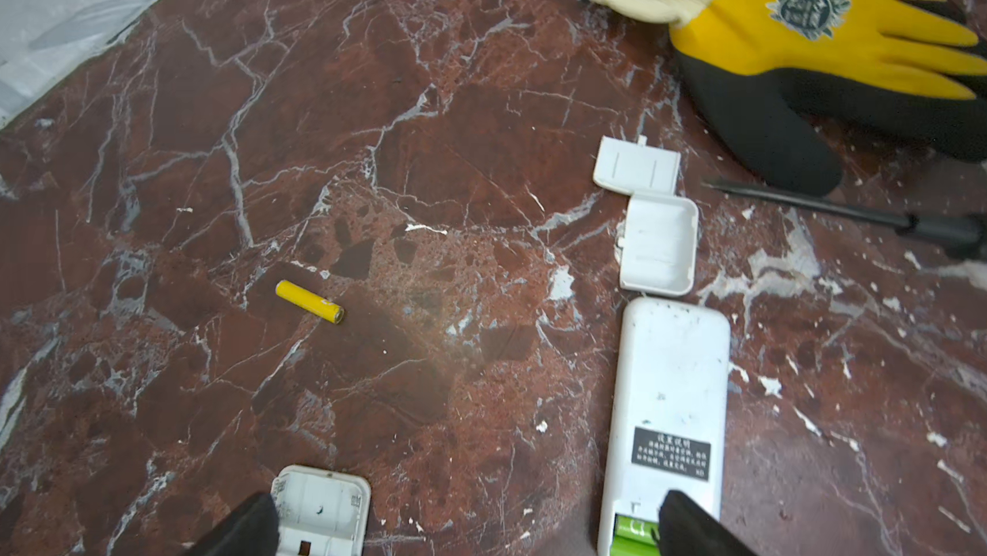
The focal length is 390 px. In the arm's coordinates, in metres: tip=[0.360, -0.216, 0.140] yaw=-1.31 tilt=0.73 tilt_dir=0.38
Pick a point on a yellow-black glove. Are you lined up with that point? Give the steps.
Yellow-black glove: at (798, 34)
Spot straight below the gripper: (487, 452)
Gap right in the image ≈ 0.182 m
Gap up in the image ≈ 0.213 m
Image right, in the arm's axes = (cos(yaw), sin(yaw)) = (cos(-1.31), sin(-1.31)) = (0.258, -0.966)
Image up, in the arm's axes = (-sin(yaw), cos(yaw)) = (0.966, 0.258)
Move = gap right × image right + gap up × image up = 0.182 × (0.258, -0.966) + 0.213 × (0.966, 0.258) = (0.253, -0.121) m
Target = tip + move = (0.360, -0.216) + (0.253, -0.121) = (0.613, -0.337) m
Distance to move = √(0.253² + (-0.121)²) = 0.280 m
Lined up (within 0.02 m)? 0.280 ≥ 0.02, so no
